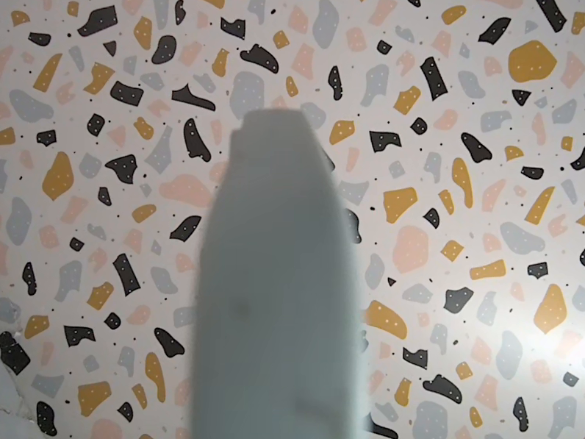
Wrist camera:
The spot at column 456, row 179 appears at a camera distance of 0.704 metres.
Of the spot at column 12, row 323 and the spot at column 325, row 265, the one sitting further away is the spot at column 12, row 323.
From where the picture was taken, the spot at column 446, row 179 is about 0.703 metres away.
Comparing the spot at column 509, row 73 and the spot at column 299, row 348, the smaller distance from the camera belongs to the spot at column 299, row 348.
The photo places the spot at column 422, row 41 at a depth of 0.699 metres.
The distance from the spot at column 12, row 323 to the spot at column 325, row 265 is 0.733 metres.
